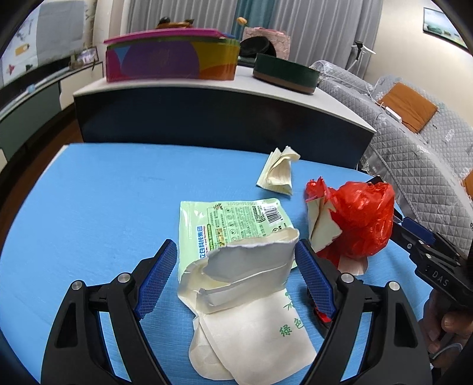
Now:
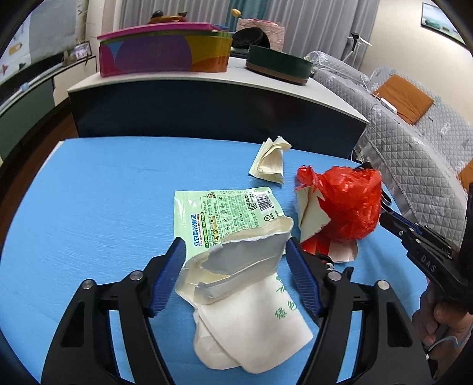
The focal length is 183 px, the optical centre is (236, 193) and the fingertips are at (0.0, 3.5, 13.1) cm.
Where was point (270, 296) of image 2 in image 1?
[276, 312]
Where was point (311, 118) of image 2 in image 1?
[318, 128]
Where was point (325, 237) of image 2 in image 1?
[335, 251]
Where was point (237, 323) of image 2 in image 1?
[238, 336]
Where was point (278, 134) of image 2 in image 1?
[286, 144]
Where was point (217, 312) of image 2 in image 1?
[218, 322]
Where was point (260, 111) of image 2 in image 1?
[268, 121]
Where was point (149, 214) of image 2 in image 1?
[154, 224]
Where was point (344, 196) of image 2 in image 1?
[359, 214]
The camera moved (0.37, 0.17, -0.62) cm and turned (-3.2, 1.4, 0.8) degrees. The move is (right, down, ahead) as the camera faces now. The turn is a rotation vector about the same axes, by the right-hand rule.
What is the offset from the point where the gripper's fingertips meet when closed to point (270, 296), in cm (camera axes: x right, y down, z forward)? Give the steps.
Match in image 1: (276, 312)
Lens distortion: too large to triangulate
Depth by eye ≈ 14.4 cm
Right of the camera ≈ 3.0 cm
Down from the camera ≈ 9.3 cm
From the fingertips = (right, down, depth) − fingertips = (3.0, 9.3, 14.4) − (0.0, 3.5, 13.1) = (3.0, 5.8, 1.3) cm
Between the fingers? no
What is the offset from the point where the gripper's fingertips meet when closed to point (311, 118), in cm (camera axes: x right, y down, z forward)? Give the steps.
Match in image 1: (318, 128)
Lens distortion: too large to triangulate
Depth by eye ≈ 27.7 cm
Right of the camera ≈ 12.8 cm
Down from the camera ≈ -12.8 cm
From the fingertips = (right, down, depth) − fingertips = (12.8, -12.8, 27.7) − (0.0, 3.5, 13.1) = (12.8, -16.3, 14.6) cm
Between the fingers? no
